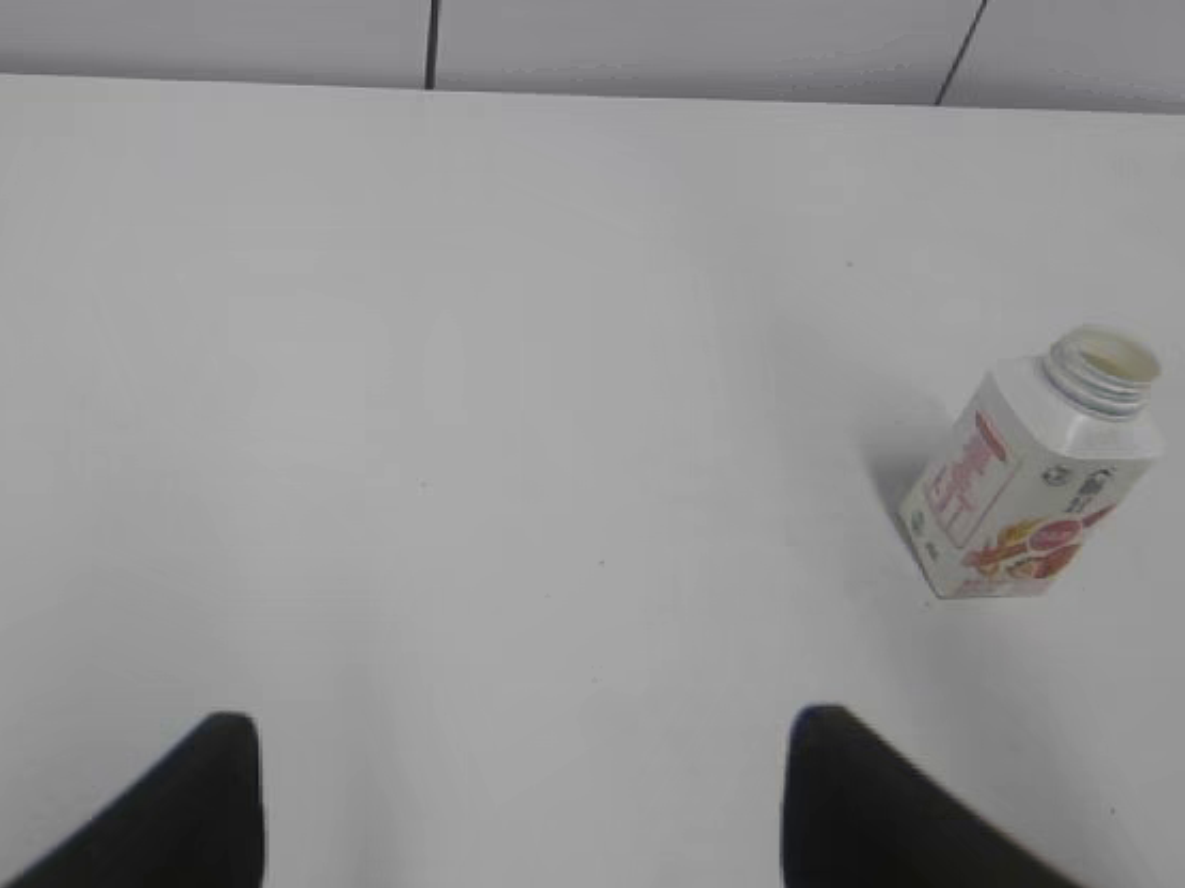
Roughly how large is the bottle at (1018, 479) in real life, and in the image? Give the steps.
Real span ≈ 12.9 cm
Edges: (930, 586), (1137, 337)
Span in the image = √((1137 - 930)² + (586 - 337)²) = 324 px
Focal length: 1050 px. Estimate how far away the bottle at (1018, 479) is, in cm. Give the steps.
Depth = focal length · real span / span in the image = 1050 · 12.9 / 324 = 41.8 cm
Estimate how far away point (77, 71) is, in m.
0.670
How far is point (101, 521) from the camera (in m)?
0.438
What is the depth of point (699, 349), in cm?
55.9
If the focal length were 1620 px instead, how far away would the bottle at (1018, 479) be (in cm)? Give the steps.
Depth = focal length · real span / span in the image = 1620 · 12.9 / 324 = 64.5 cm
